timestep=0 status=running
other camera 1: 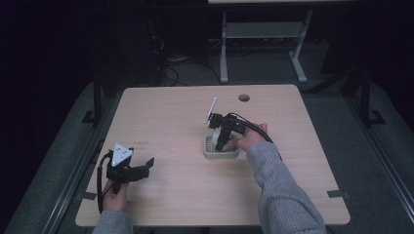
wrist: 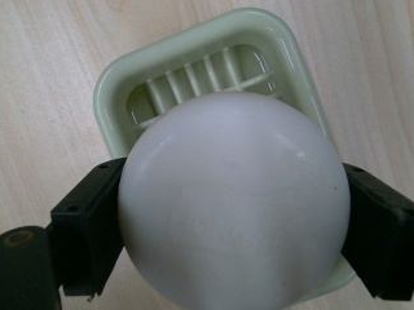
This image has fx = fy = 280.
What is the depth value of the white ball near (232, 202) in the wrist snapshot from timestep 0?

Approx. 2.7 in

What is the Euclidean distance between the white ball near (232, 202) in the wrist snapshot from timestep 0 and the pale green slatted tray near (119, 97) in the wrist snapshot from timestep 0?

Approx. 2.7 in

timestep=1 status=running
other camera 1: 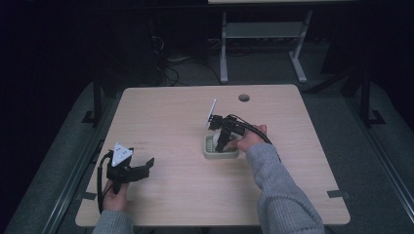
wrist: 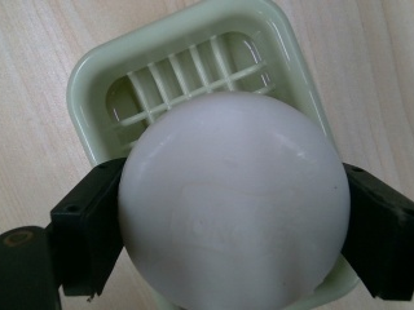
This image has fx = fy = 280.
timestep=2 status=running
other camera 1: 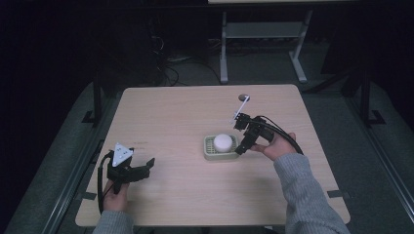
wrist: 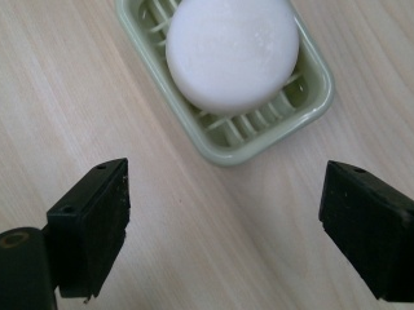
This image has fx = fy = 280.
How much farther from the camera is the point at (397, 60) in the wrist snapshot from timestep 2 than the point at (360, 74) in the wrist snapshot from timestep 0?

1.7 in

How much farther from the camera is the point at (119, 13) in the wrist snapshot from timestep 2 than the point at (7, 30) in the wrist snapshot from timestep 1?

1.1 in

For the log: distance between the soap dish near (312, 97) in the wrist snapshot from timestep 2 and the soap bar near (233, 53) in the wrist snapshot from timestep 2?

Approx. 2.2 in

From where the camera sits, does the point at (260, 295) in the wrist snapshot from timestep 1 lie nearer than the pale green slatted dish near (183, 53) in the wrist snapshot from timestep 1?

Yep

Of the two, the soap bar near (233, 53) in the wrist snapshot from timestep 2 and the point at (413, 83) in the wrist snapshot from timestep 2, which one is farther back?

The point at (413, 83) in the wrist snapshot from timestep 2

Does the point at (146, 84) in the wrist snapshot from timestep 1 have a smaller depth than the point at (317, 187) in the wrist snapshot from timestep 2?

Yep

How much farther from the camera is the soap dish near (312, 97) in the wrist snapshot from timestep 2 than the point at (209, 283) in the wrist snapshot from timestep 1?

3.5 in

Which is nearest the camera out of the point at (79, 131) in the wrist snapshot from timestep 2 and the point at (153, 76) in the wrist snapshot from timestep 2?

The point at (153, 76) in the wrist snapshot from timestep 2

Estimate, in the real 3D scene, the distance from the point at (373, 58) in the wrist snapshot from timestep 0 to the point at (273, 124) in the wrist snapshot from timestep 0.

Approx. 4.1 in

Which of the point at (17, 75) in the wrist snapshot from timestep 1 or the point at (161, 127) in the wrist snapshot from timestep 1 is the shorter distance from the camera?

The point at (161, 127) in the wrist snapshot from timestep 1

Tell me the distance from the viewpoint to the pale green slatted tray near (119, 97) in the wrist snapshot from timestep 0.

Approx. 4.3 in

